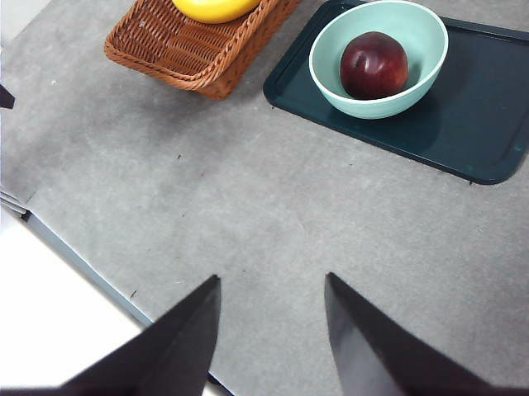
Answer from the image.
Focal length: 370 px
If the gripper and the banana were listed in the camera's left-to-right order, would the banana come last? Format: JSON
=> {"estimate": "no"}
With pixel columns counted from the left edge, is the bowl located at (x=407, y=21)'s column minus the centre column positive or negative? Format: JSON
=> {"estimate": "positive"}
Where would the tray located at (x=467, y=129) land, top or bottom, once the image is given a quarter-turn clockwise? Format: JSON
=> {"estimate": "bottom"}
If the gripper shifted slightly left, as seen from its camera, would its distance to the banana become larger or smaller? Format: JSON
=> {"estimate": "smaller"}
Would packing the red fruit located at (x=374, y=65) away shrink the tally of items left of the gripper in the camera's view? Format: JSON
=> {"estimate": "no"}
